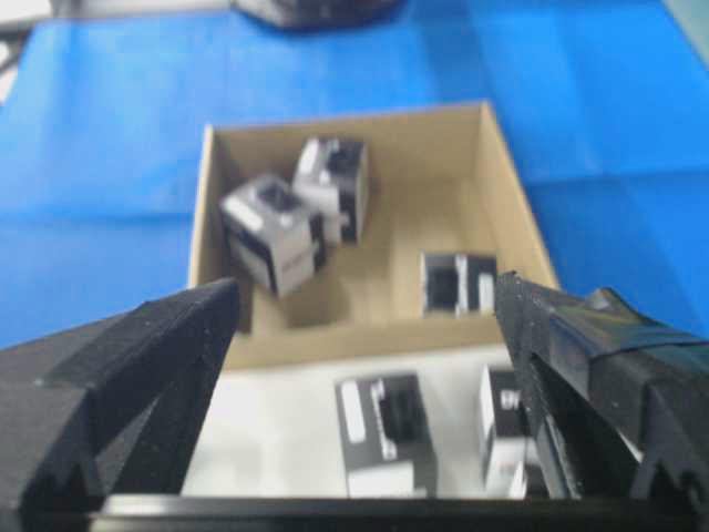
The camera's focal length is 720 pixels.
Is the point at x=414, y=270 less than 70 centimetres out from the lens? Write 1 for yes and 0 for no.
1
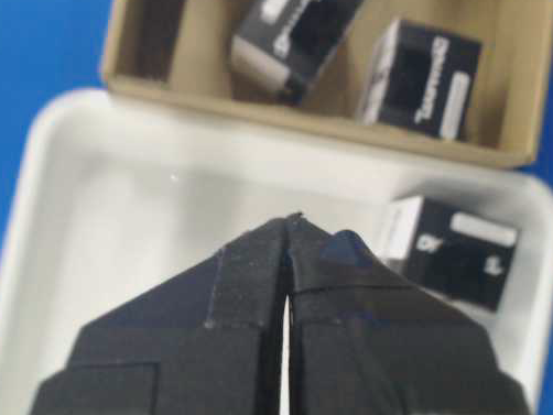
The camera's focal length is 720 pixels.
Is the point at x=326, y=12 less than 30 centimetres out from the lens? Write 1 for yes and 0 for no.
0
